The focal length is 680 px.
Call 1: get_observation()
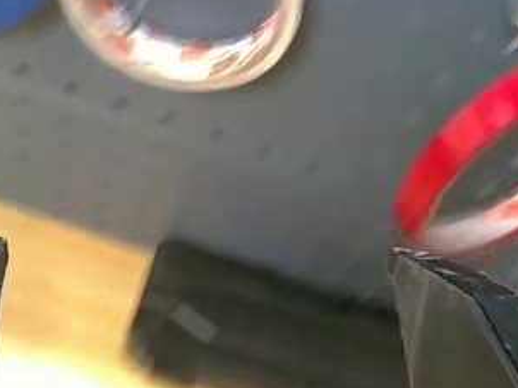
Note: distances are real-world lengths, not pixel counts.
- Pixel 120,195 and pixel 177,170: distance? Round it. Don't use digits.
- Five centimetres.
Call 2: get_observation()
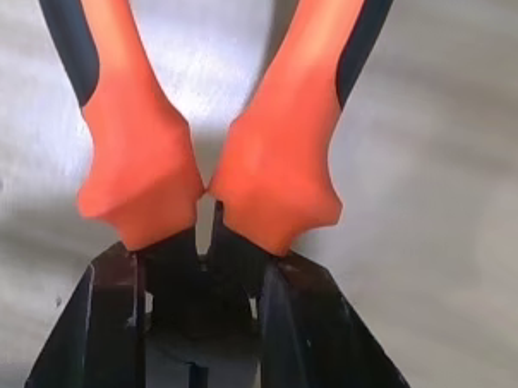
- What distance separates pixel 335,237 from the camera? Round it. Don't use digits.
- Eighteen centimetres.
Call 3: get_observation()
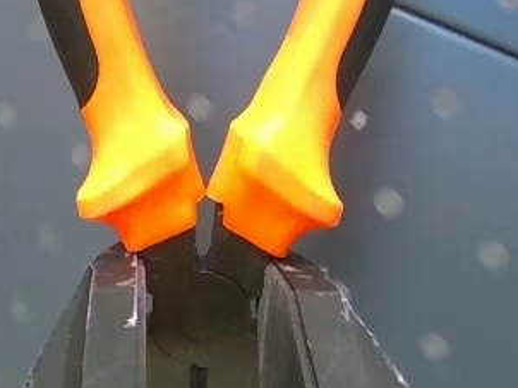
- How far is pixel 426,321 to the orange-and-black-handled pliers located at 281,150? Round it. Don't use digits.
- Eight centimetres.
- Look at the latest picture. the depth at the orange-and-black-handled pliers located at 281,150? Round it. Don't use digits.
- Ten centimetres.
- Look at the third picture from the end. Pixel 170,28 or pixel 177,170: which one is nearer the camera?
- Pixel 170,28.
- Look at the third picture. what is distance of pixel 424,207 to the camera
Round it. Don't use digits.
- Sixteen centimetres.
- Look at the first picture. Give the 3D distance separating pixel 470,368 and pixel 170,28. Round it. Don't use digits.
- Nineteen centimetres.
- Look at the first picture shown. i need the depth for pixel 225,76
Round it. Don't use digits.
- Twenty-six centimetres.
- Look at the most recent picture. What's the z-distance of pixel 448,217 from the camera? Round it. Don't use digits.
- Sixteen centimetres.
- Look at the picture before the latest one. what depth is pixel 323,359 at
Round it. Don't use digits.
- Ten centimetres.
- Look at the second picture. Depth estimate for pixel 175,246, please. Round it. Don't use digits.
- Twelve centimetres.
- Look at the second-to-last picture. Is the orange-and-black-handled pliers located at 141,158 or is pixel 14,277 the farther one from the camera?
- Pixel 14,277.
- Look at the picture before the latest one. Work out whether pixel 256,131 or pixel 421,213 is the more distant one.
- Pixel 421,213.
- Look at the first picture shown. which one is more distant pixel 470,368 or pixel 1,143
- Pixel 1,143.
